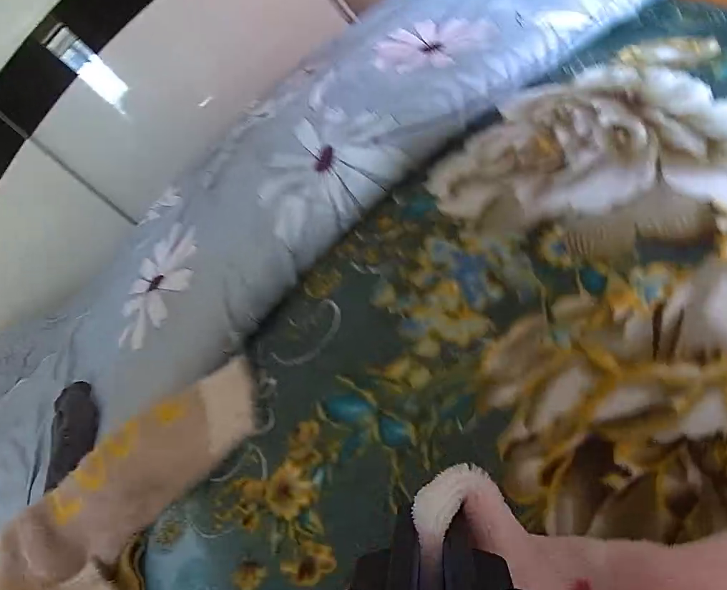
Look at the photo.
**Estimate the camera's range to the spot at (561, 243).**
The camera is 24.7 centimeters from the spot at (561, 243).

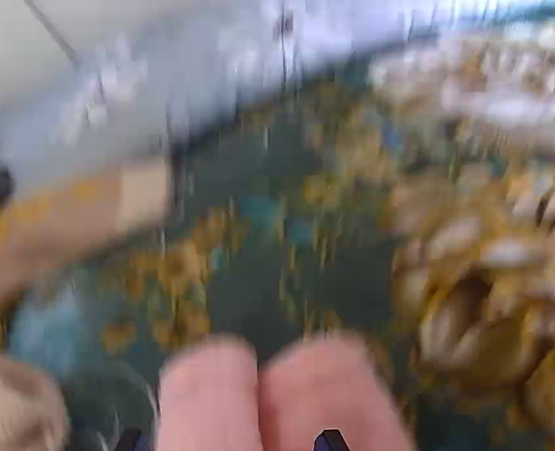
**Estimate the camera's range to the spot at (34, 217).**
The camera is 34.7 centimeters from the spot at (34, 217).

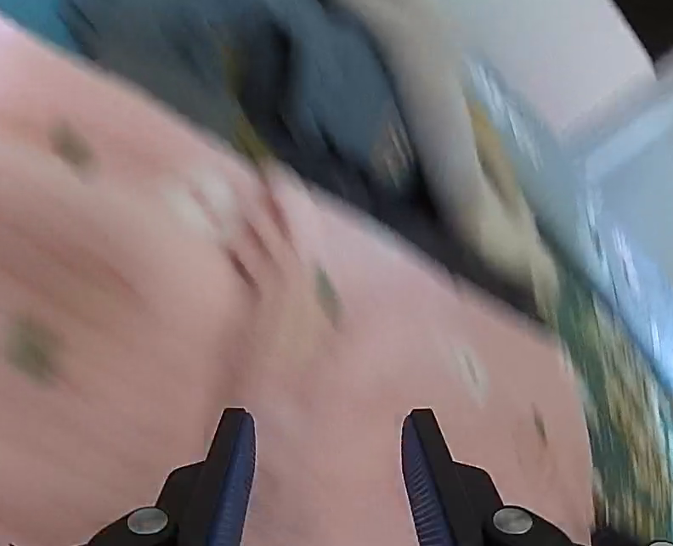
**Estimate the camera's range to the spot at (558, 261).**
The camera is 77.4 centimeters from the spot at (558, 261).

